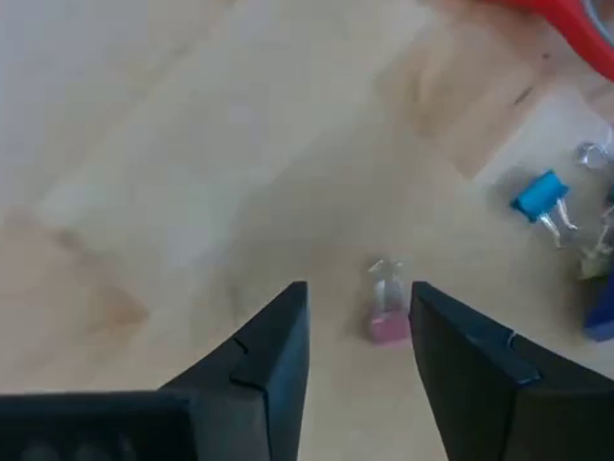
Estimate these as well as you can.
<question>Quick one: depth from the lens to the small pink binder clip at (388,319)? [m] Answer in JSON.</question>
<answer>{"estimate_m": 0.125}</answer>
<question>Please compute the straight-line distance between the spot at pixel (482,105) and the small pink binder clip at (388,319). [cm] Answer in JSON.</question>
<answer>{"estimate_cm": 7.4}</answer>
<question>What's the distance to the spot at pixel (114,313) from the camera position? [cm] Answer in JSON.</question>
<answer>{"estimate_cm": 11.8}</answer>
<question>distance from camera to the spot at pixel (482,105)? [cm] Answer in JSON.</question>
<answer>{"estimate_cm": 12.9}</answer>
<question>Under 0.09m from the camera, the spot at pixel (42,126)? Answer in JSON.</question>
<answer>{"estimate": false}</answer>
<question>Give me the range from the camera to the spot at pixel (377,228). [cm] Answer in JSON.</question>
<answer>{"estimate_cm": 12.5}</answer>
